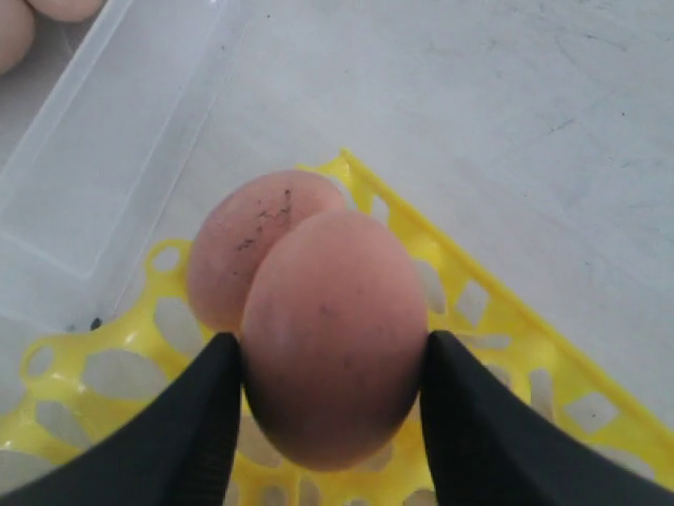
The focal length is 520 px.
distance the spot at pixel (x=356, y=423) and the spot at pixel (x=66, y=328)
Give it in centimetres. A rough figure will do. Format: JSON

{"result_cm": 16}

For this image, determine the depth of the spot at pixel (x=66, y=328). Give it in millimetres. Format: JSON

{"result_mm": 218}

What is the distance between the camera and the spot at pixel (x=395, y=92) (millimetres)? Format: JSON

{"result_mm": 244}

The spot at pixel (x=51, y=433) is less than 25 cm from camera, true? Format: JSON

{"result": true}

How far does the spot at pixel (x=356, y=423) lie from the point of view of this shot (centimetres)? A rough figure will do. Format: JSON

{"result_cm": 11}

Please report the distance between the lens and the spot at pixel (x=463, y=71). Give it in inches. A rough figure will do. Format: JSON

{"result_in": 10}

